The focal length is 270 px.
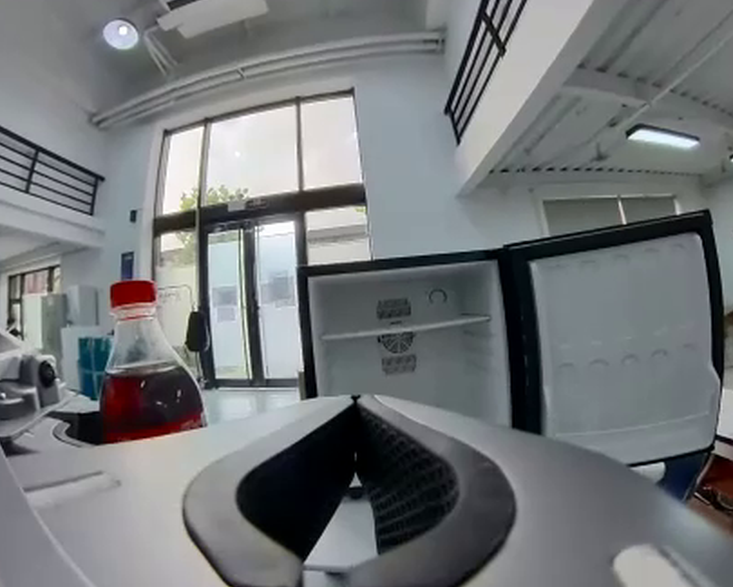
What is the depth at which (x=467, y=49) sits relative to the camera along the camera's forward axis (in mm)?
2218

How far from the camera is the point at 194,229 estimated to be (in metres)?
3.737

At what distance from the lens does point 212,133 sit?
380.2 centimetres

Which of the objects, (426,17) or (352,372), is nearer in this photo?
(352,372)

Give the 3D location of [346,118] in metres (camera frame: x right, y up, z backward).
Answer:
(-0.290, 2.636, -3.642)

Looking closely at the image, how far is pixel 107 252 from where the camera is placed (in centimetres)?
348.8

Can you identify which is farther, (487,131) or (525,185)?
(525,185)

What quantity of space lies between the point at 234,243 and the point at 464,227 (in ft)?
10.686

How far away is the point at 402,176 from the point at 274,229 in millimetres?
1966

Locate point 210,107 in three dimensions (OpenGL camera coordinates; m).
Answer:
(-2.627, 3.080, -3.592)

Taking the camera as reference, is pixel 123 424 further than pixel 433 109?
No

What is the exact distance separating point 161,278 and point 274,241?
200.1 centimetres

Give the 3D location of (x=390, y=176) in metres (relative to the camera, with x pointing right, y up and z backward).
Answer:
(0.318, 1.529, -3.386)

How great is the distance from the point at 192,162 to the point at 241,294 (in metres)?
2.479

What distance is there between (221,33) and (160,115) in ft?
6.048

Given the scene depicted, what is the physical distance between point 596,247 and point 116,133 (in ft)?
22.135

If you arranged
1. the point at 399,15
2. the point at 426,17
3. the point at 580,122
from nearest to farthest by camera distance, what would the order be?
1. the point at 580,122
2. the point at 426,17
3. the point at 399,15

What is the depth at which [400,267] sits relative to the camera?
0.502m

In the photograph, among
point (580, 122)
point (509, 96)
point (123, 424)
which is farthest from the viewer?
point (580, 122)

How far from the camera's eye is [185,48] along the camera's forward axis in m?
2.883

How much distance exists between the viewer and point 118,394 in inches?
4.21

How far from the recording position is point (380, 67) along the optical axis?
339.3 cm

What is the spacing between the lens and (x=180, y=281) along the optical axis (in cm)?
372.8
